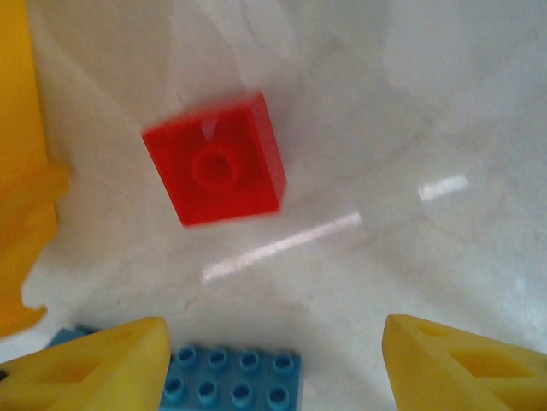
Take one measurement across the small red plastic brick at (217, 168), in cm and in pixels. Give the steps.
True size ≈ 3.1 cm
Endpoints: (201, 110), (232, 217)
Size in the image = √((232 − 201)² + (217 − 110)²) = 111 px
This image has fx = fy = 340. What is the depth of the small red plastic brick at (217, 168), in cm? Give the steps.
Depth = focal length × true size / size in the image = 340 × 3.1 / 111 = 9.5 cm
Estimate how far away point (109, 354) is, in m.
0.07
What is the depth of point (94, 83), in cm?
11.0
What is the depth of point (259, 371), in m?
0.16
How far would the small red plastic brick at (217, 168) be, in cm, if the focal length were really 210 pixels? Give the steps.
Depth = focal length × true size / size in the image = 210 × 3.1 / 111 = 5.9 cm
